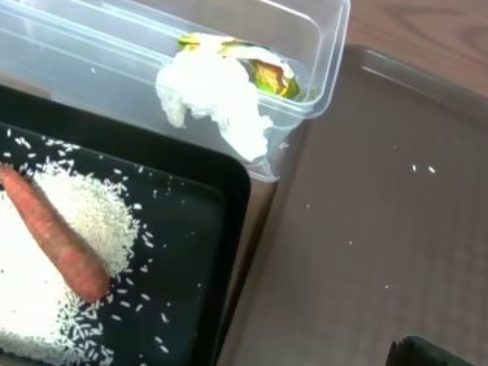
[request] Were the carrot exchanged with an item placed at the very middle of the picture, in which direction, right or left, would the carrot be carried?
[reply] Right.
[request] Which half of the frame is the better place to drop a tool that must not touch the carrot, left or right?
[reply] Right.
